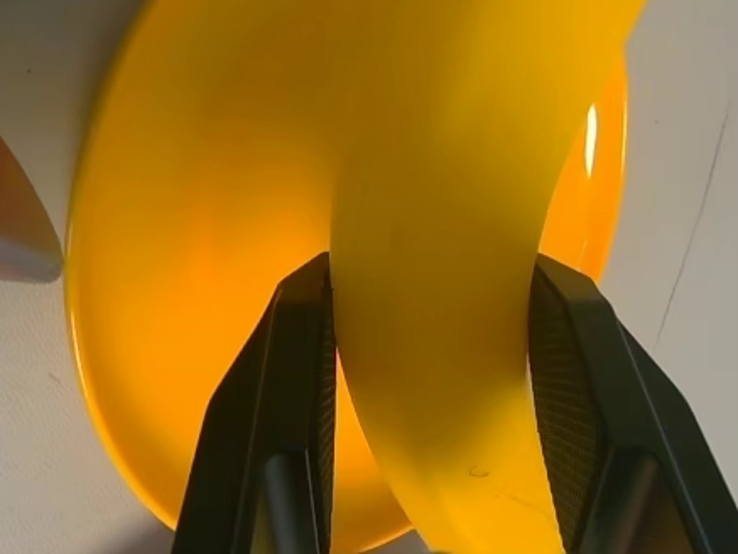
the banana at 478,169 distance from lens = 96 millimeters
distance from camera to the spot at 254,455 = 80 millimeters
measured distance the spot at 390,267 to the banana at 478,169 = 20 millimeters
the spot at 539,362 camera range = 114 millimeters
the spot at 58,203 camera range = 143 millimeters
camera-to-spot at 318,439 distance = 87 millimeters
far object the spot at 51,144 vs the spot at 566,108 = the spot at 51,144
